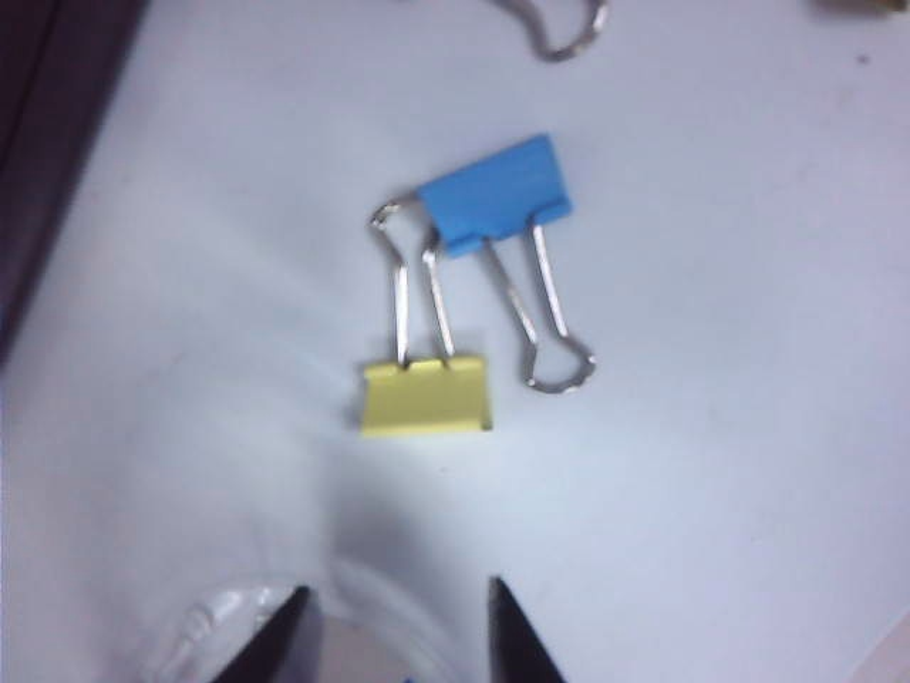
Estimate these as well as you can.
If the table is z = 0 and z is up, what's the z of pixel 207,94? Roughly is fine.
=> about 0 cm
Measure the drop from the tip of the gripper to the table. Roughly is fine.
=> about 4 cm
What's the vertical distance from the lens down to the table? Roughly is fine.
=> about 13 cm
